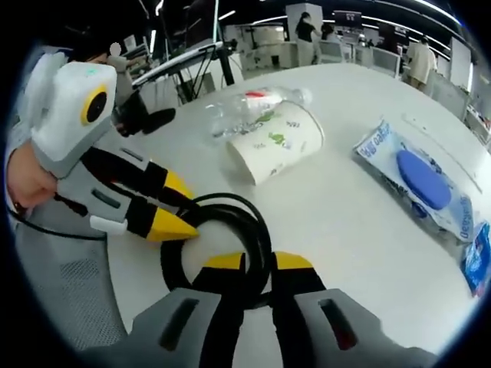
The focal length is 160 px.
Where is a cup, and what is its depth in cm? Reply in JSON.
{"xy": [290, 134], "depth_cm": 14.0}
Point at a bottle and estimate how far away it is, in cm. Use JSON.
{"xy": [234, 115], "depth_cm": 21.4}
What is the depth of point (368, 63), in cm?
291.1
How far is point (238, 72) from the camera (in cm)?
161.2
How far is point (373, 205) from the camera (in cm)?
13.1
